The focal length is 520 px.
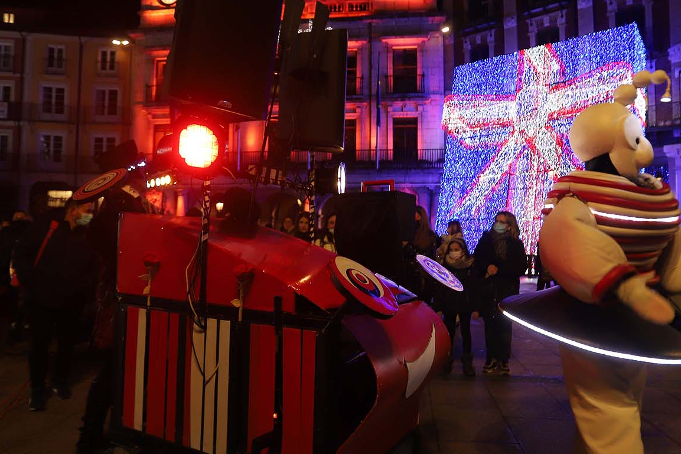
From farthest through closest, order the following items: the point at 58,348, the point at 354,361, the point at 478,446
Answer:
the point at 58,348, the point at 478,446, the point at 354,361

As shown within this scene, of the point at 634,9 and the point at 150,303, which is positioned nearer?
the point at 150,303

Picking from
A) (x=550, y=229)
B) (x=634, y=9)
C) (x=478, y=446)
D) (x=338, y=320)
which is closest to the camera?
(x=338, y=320)

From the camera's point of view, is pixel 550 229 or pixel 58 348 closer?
pixel 550 229

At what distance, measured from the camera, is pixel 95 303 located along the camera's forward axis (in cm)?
570

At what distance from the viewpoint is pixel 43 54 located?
30497 mm

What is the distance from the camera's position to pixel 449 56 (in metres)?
27.1

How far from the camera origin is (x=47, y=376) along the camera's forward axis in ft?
17.8

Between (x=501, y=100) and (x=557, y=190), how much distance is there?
643 inches

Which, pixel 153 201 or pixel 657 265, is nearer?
pixel 657 265

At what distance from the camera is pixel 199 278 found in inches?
97.1

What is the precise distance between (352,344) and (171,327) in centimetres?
116

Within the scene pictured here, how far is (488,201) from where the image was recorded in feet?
59.0

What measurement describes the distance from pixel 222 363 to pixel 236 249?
1.75 feet

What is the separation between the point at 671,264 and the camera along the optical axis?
274cm

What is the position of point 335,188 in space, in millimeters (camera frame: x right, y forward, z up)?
(-41, 3806, 284)

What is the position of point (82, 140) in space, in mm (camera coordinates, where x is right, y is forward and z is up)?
(-15266, 30445, 5114)

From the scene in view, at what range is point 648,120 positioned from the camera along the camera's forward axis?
68.9ft

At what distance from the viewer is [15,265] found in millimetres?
4775

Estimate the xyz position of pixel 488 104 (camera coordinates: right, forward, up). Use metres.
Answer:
(5.19, 18.24, 4.34)

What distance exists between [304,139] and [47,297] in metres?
2.74

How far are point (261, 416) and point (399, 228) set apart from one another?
139 inches

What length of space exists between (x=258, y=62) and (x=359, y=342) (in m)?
1.76
